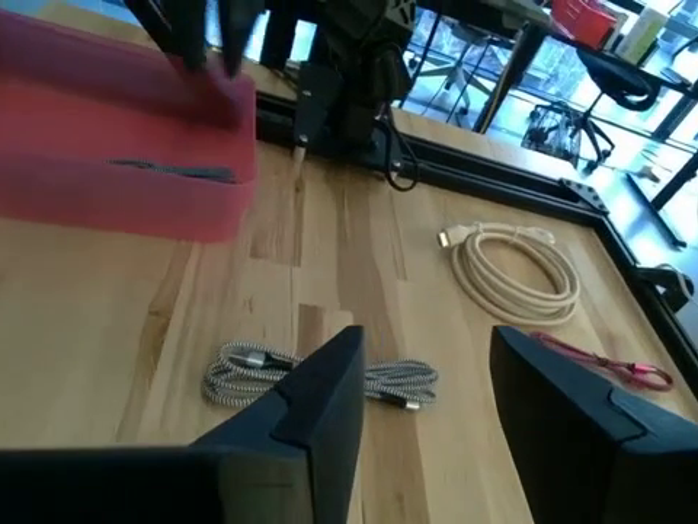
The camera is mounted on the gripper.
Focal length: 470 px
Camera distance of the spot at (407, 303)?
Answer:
41.8 centimetres
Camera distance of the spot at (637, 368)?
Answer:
42.7 centimetres
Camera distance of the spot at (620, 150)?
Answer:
337.1 centimetres
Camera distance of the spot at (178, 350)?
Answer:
32.2 centimetres
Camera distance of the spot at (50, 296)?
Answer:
32.2 centimetres
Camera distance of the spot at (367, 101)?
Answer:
50.4 centimetres
